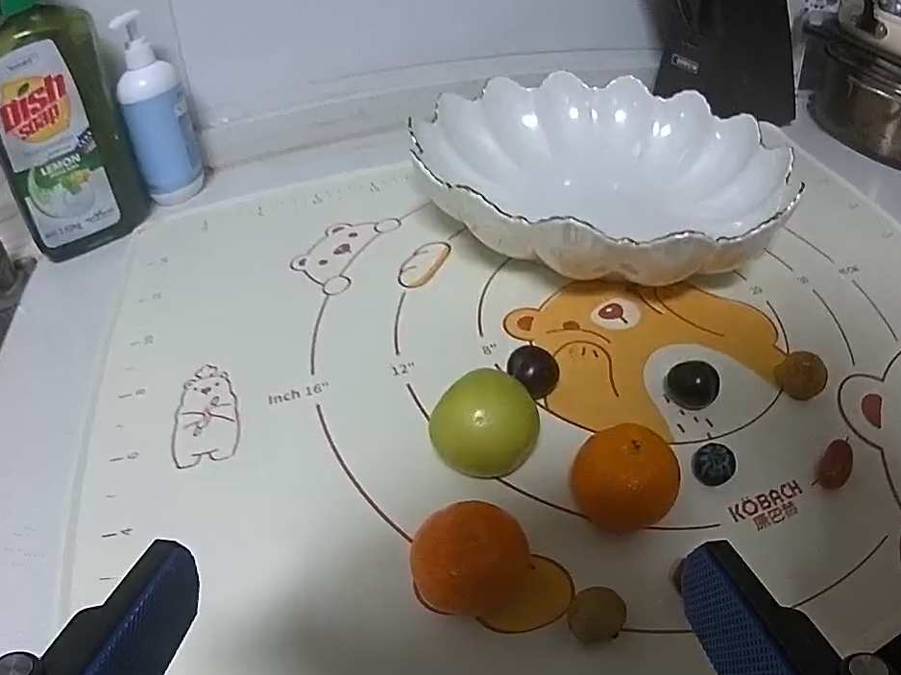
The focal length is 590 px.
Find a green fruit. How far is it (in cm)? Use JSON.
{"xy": [483, 421], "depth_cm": 24.5}
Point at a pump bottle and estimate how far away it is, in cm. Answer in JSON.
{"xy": [150, 114], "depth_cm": 42.9}
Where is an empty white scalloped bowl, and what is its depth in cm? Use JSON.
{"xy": [601, 177], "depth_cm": 46.4}
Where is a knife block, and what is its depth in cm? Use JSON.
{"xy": [731, 13], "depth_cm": 45.6}
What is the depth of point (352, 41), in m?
0.510
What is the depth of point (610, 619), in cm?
20.5
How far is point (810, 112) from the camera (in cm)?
62.0
